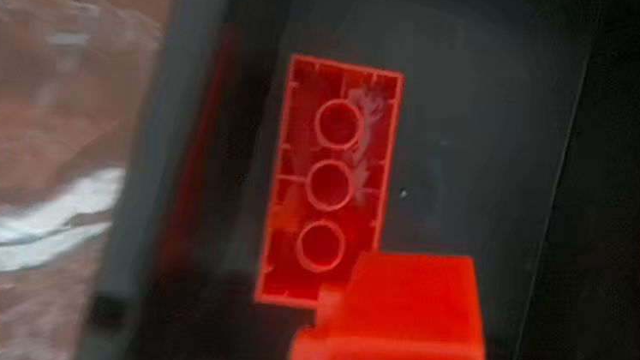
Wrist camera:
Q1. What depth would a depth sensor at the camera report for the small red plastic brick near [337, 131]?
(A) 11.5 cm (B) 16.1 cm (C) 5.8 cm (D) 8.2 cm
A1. (B) 16.1 cm

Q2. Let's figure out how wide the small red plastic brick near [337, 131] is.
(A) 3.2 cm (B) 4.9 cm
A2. (A) 3.2 cm

